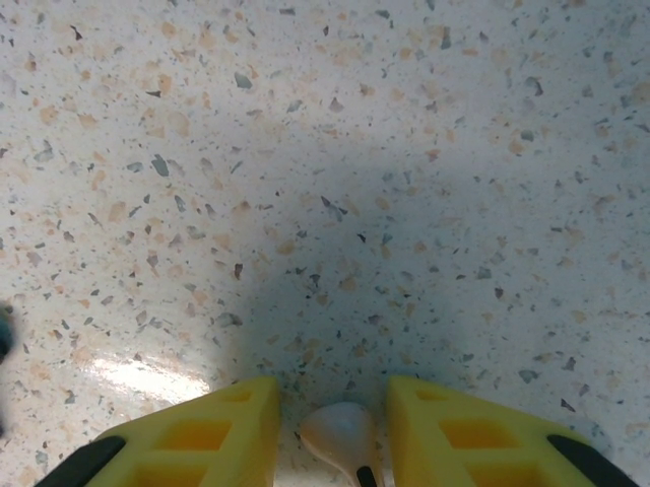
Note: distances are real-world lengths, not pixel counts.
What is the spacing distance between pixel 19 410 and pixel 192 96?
8.7 cm

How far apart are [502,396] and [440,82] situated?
73 millimetres

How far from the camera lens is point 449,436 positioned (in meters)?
0.07

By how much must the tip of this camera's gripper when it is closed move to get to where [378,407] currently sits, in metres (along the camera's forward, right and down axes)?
(0.001, 0.011, 0.003)

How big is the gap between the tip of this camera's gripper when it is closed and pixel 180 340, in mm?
38

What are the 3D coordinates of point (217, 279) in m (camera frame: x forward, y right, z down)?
(0.092, -0.025, 0.007)

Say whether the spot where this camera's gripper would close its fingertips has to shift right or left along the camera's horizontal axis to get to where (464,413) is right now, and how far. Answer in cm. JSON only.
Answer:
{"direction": "right", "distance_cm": 2.3}

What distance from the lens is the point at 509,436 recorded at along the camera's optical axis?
0.06 metres

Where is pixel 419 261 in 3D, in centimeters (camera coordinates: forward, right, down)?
(9.0, 2.1, 0.3)

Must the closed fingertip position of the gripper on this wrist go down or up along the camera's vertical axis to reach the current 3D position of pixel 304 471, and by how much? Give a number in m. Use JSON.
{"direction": "down", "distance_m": 0.020}

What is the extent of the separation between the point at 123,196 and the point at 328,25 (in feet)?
0.20

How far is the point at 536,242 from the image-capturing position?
89mm

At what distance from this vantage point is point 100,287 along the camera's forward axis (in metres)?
0.09

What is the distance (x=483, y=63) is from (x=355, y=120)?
0.099 feet

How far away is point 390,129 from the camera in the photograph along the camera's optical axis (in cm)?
8.7

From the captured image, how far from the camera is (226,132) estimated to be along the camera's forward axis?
0.290 ft

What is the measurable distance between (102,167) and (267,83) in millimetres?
42

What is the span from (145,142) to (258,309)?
0.05 m

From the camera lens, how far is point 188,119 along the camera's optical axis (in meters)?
0.09

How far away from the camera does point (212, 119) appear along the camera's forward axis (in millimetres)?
88

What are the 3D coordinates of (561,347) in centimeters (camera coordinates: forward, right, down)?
(9.1, 5.4, 2.3)

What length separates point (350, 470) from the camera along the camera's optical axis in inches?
3.29
